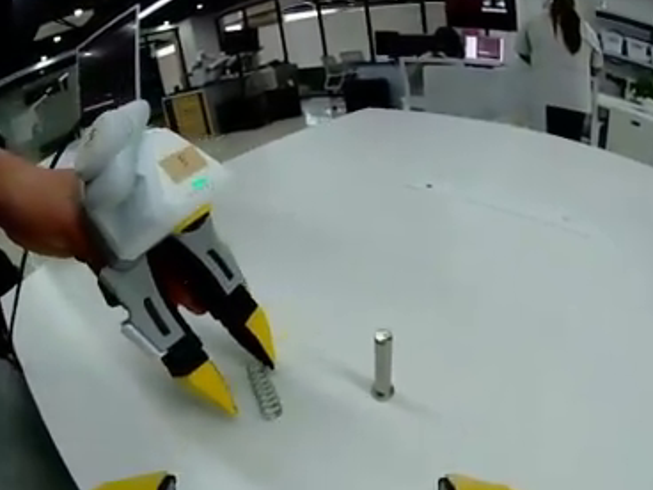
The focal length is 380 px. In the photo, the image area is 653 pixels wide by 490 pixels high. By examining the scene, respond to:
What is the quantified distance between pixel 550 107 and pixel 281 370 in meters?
2.448

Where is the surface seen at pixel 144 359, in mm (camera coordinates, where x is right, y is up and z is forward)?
(-171, -102, 311)

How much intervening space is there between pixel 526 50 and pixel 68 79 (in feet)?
20.234

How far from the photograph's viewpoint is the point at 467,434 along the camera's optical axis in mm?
217

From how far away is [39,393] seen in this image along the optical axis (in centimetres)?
27.9

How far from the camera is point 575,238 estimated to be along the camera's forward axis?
0.421 m

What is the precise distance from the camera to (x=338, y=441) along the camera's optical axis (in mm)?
225

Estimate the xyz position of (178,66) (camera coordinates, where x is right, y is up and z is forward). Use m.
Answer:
(-2.319, 3.060, 5.397)

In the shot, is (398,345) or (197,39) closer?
(398,345)

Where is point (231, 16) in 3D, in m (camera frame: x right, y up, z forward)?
(-1.469, 3.957, 5.406)

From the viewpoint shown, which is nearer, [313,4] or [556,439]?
[556,439]

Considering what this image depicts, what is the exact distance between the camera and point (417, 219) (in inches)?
19.15

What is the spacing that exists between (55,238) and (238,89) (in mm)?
5426

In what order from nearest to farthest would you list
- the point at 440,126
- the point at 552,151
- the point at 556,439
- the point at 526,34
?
the point at 556,439, the point at 552,151, the point at 440,126, the point at 526,34

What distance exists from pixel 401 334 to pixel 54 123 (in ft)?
21.198

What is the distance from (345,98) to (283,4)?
240.9 cm

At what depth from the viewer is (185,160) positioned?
17.9 centimetres

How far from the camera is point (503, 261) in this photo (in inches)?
15.21

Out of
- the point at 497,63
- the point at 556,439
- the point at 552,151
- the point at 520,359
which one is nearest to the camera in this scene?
the point at 556,439

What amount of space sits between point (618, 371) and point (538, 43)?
238.8 centimetres

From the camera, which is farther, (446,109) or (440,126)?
(446,109)

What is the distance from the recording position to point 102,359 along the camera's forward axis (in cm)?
31.6

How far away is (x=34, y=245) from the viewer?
0.627ft
